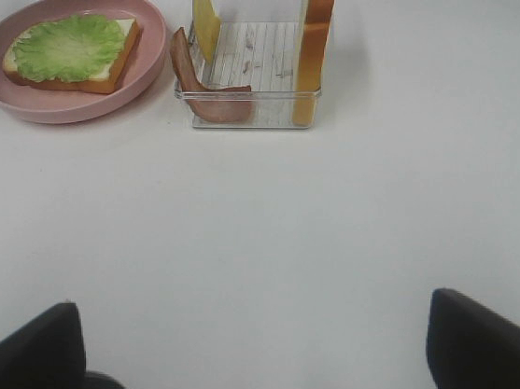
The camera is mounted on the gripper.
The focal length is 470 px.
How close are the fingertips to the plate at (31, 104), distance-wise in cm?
roughly 44.0 centimetres
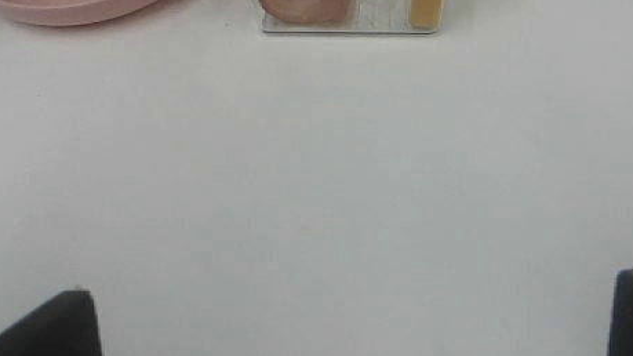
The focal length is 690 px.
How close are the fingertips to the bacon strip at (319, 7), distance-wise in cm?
roughly 33.1 centimetres
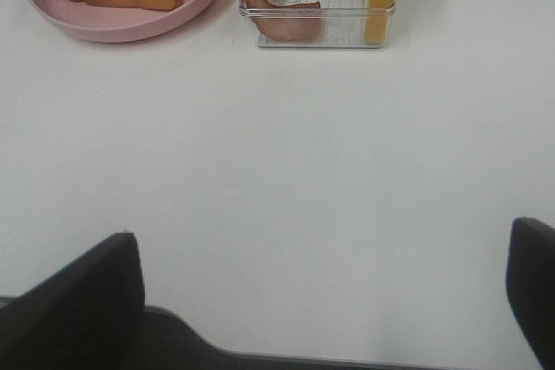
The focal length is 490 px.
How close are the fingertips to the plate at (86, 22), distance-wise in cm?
roughly 44.0 centimetres
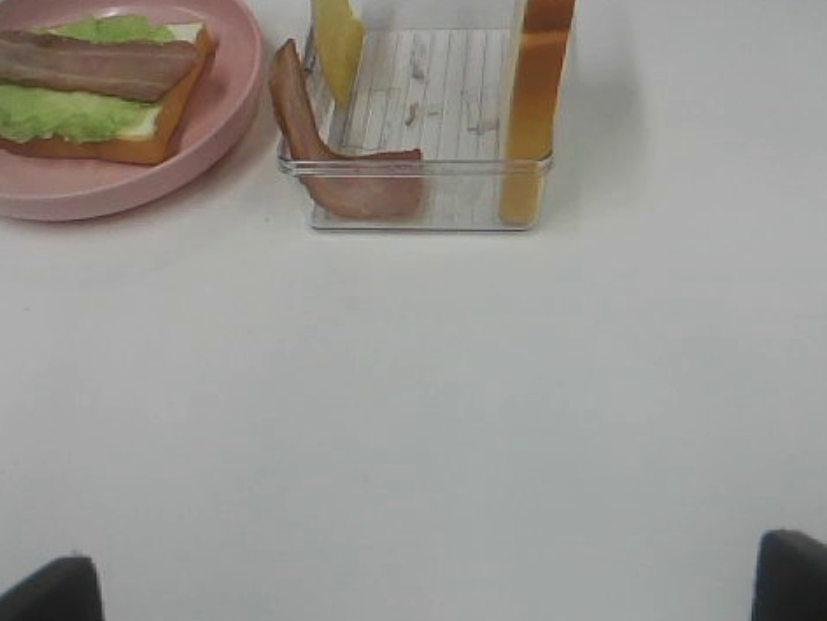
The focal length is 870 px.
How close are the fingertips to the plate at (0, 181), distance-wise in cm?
roughly 44.4 centimetres
